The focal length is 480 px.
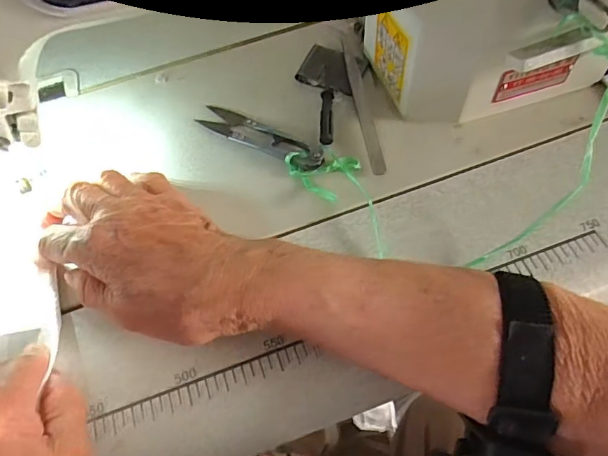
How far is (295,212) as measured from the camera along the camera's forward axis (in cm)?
30.4

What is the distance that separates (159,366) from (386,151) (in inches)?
7.55

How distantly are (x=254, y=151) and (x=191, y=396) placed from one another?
16.2 centimetres

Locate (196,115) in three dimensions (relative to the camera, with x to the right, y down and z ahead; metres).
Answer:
(-0.077, -0.081, 0.347)

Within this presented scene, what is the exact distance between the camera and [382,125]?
32.9 cm

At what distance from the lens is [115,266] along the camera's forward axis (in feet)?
0.767

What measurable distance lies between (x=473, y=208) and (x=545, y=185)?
0.049 metres

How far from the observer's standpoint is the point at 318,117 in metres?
0.334

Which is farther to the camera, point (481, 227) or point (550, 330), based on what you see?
point (481, 227)

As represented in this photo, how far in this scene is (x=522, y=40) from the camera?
27.3 cm

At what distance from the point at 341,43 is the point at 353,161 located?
0.110m

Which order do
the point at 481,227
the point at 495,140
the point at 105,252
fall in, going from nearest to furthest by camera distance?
the point at 105,252
the point at 481,227
the point at 495,140

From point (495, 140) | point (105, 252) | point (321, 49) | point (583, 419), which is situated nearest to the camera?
point (583, 419)

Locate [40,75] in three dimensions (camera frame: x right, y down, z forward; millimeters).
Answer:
(-211, -122, 385)

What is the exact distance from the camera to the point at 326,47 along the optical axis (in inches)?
14.58

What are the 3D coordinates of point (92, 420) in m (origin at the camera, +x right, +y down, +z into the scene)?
(-0.109, 0.099, 0.247)

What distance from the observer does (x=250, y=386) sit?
254 mm

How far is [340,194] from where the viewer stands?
1.015 ft

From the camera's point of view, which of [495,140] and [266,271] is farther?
[495,140]

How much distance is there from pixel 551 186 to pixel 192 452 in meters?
0.261

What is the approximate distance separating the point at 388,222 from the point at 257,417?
13.6cm

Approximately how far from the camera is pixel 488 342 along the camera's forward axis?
21.3cm

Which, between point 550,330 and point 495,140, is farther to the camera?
point 495,140
